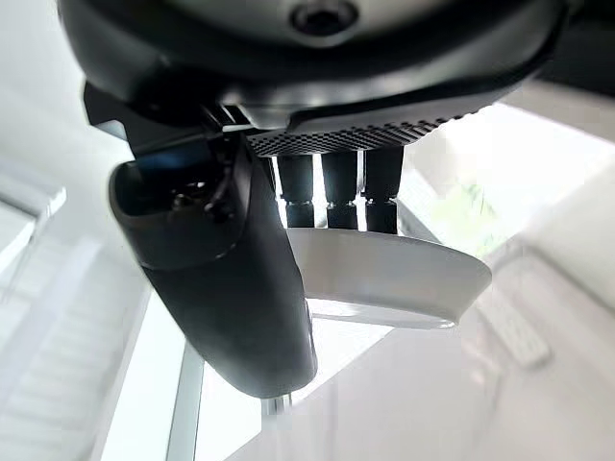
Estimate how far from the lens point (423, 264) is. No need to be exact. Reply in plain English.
From where the picture was taken, point (423, 264) is about 0.13 meters away.
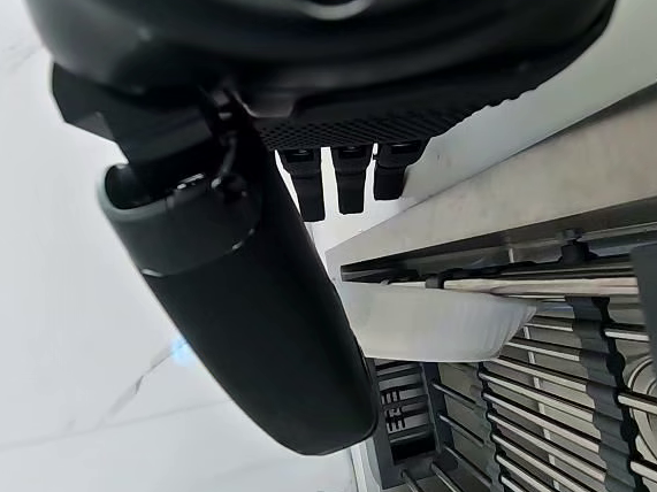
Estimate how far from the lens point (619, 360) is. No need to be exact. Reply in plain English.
From where the picture was taken, point (619, 360) is about 0.17 meters away.
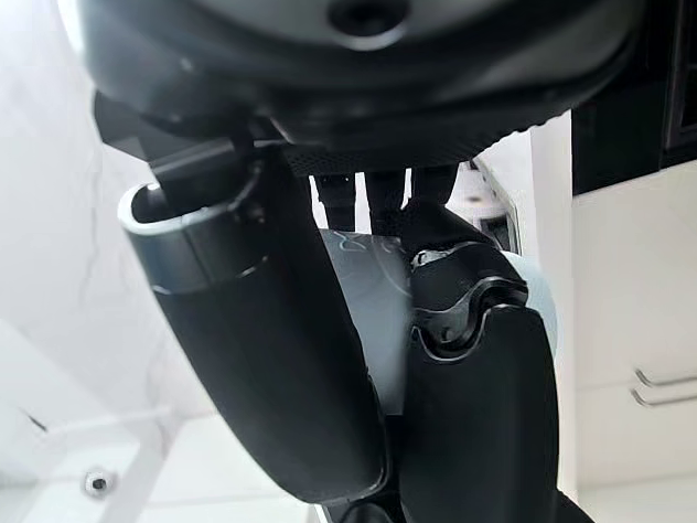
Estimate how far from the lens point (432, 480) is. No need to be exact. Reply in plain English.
From where the picture was taken, point (432, 480) is about 0.08 meters away.
